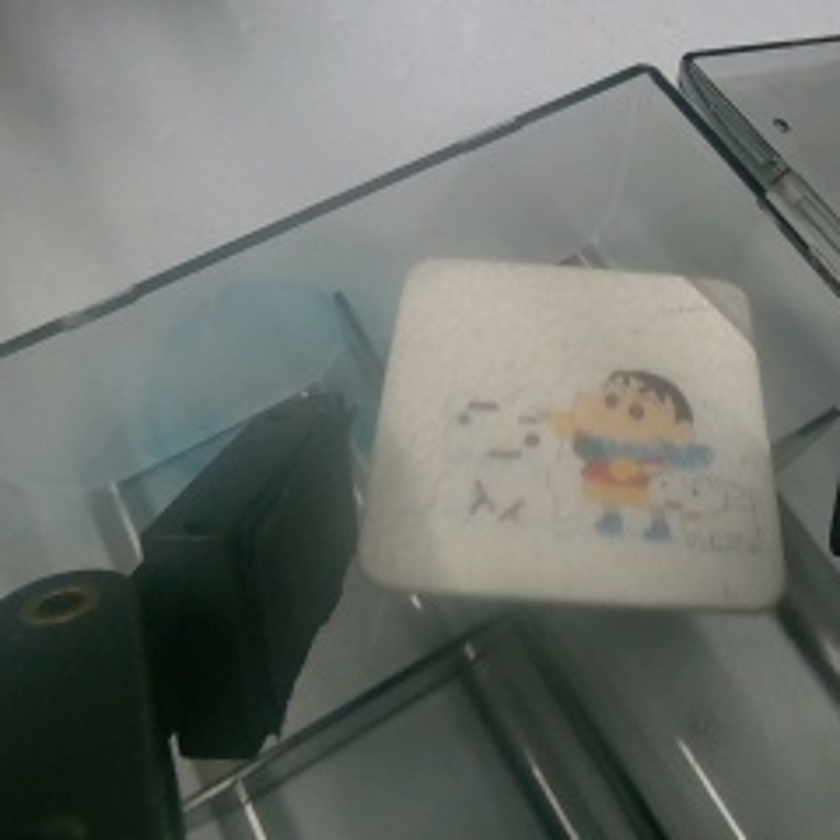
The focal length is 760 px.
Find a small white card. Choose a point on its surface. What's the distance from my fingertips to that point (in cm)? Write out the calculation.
Where the fingertips would meet: at (594, 464), depth ≈ 11.2 cm
Small white card: at (575, 467), depth ≈ 10.6 cm
Forward = object depth - fingertip depth = 10.6 - 11.2 = -0.6 cm
Right of the fingertips ≈ -0.3 cm
Down from the fingertips ≈ 0.0 cm
Distance = √(forward² + right² + down²) = √((-0.6)² + (-0.3)² + 0.0²) = 0.7 cm
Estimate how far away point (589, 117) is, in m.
0.176
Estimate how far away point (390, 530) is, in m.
0.099
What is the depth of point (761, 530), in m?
0.102
